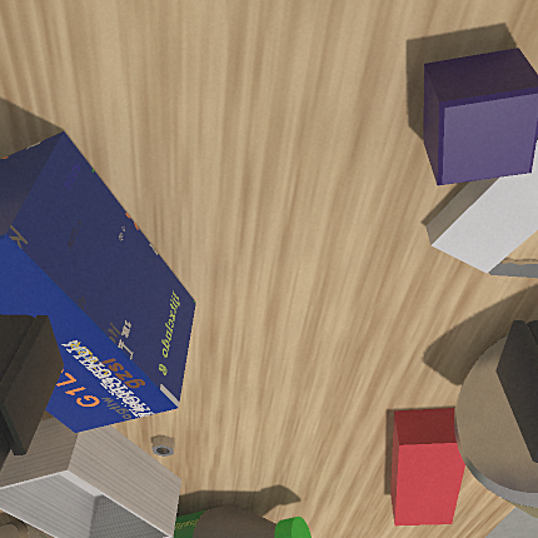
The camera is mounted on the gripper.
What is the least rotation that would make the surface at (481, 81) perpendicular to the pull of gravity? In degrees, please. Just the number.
90
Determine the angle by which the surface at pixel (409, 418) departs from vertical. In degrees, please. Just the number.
0
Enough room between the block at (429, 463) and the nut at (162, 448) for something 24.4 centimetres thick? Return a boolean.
false
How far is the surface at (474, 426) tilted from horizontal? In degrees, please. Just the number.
90
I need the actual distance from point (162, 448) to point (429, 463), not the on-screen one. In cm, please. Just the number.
16.3
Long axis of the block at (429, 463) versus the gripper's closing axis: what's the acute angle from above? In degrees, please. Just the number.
83
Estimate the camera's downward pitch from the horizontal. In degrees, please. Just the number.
47
